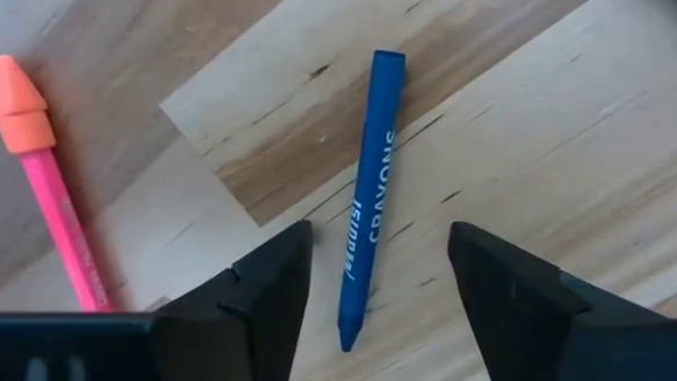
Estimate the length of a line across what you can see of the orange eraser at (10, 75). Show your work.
Real size ≈ 1.5 cm
Opposite edges: (7, 55), (16, 113)
Size in the image = sqrt((16 - 7)^2 + (113 - 55)^2) = 59 px
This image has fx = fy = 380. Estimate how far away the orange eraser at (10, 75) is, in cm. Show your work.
Distance = focal length * real size / size in the image = 380 * 1.5 / 59 = 9.7 cm
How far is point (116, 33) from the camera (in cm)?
9.6
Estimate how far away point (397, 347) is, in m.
0.117
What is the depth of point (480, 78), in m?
0.095
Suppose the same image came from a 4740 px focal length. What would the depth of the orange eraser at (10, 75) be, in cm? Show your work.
Distance = focal length * real size / size in the image = 4740 * 1.5 / 59 = 120.5 cm
